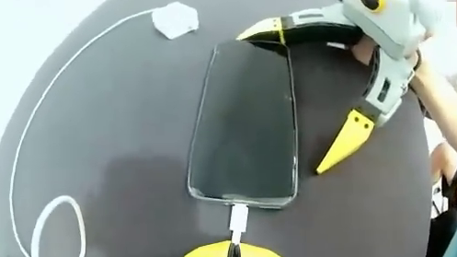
**The phone located at <243, 157> less wide than 6 centimeters?**
No

